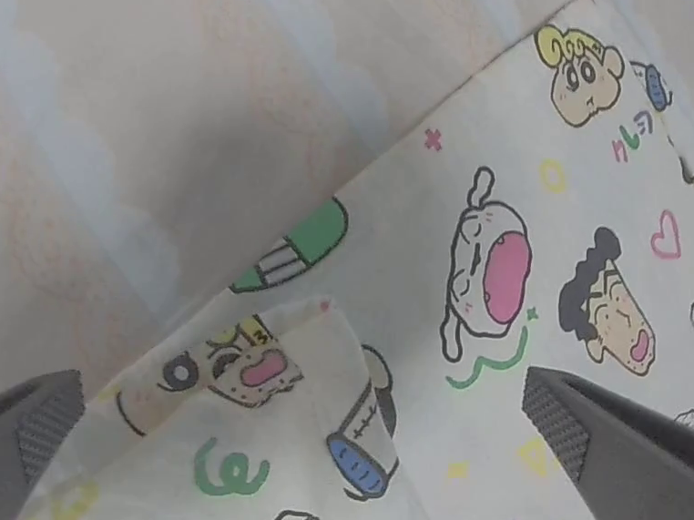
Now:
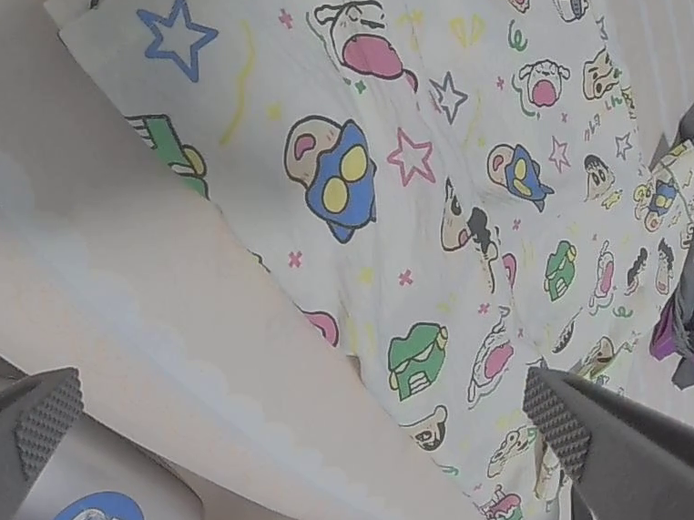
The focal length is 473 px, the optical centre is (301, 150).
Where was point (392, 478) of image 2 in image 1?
out of view
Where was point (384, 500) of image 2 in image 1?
out of view
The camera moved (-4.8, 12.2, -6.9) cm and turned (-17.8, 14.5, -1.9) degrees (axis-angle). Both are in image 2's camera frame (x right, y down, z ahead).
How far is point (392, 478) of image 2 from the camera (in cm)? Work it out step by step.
Same point in image 1: out of view, so can't triangulate
Estimated depth ≈ 26.1 cm
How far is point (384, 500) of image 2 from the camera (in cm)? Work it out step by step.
Same point in image 1: out of view, so can't triangulate
Estimated depth ≈ 26.3 cm
